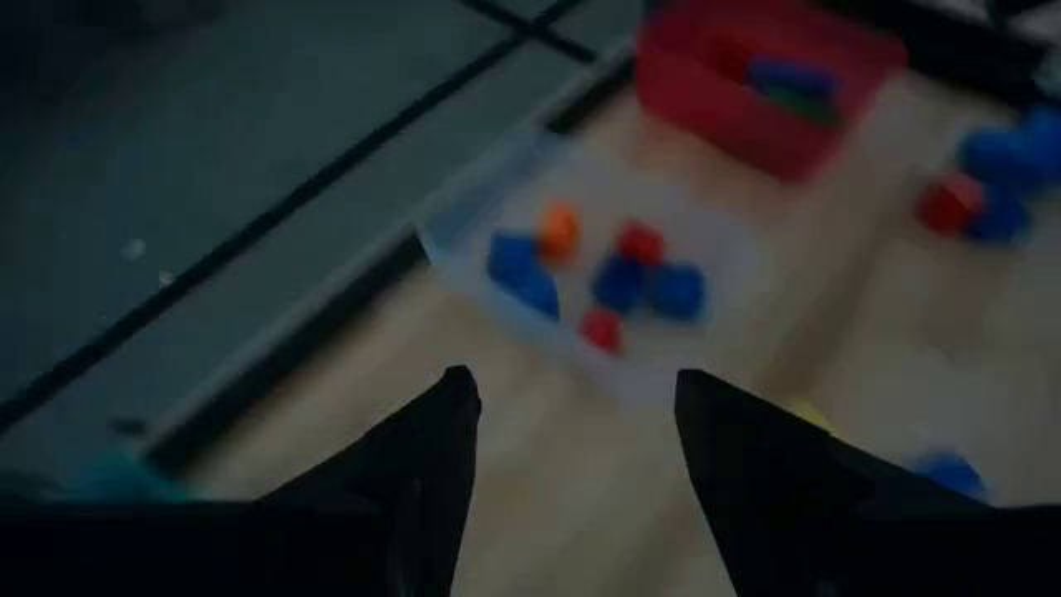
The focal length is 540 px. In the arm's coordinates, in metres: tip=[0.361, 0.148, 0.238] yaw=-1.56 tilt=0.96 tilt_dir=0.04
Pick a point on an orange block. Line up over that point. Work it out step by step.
Orange block: at (561, 218)
Going straight down, the gripper lands at: (568, 574)
Offset right in the image: about 0.001 m
Offset up in the image: about 0.225 m
Image right, in the arm's axes = (cos(yaw), sin(yaw)) = (cos(-1.56), sin(-1.56)) = (0.011, -1.000)
Image up, in the arm's axes = (-sin(yaw), cos(yaw)) = (1.000, 0.011)
Move = offset right * image right + offset up * image up = 0.001 * (0.011, -1.000) + 0.225 * (1.000, 0.011) = (0.225, 0.001) m
Target = tip + move = (0.361, 0.148) + (0.225, 0.001) = (0.586, 0.149) m
Distance to move = sqrt(0.225^2 + 0.001^2) = 0.225 m
Already lined up (within 0.02 m)? 0.225 >= 0.02, so no
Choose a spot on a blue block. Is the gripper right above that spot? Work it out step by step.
Blue block: at (617, 289)
Going straight down, the gripper lands at: (568, 574)
Offset right in the image: about 0.038 m
Offset up in the image: about 0.172 m
Image right, in the arm's axes = (cos(yaw), sin(yaw)) = (cos(-1.56), sin(-1.56)) = (0.011, -1.000)
Image up, in the arm's axes = (-sin(yaw), cos(yaw)) = (1.000, 0.011)
Move = offset right * image right + offset up * image up = 0.038 * (0.011, -1.000) + 0.172 * (1.000, 0.011) = (0.172, -0.036) m
Target = tip + move = (0.361, 0.148) + (0.172, -0.036) = (0.533, 0.112) m
Distance to move = sqrt(0.172^2 + (-0.036)^2) = 0.176 m
Lined up (within 0.02 m)? 0.176 >= 0.02, so no
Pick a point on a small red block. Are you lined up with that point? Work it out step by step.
Small red block: at (952, 201)
Going straight down, the gripper lands at: (568, 574)
Offset right in the image: about 0.283 m
Offset up in the image: about 0.233 m
Image right, in the arm's axes = (cos(yaw), sin(yaw)) = (cos(-1.56), sin(-1.56)) = (0.011, -1.000)
Image up, in the arm's axes = (-sin(yaw), cos(yaw)) = (1.000, 0.011)
Move = offset right * image right + offset up * image up = 0.283 * (0.011, -1.000) + 0.233 * (1.000, 0.011) = (0.236, -0.280) m
Target = tip + move = (0.361, 0.148) + (0.236, -0.280) = (0.597, -0.132) m
Distance to move = sqrt(0.236^2 + (-0.280)^2) = 0.366 m
Lined up (within 0.02 m)? 0.366 >= 0.02, so no
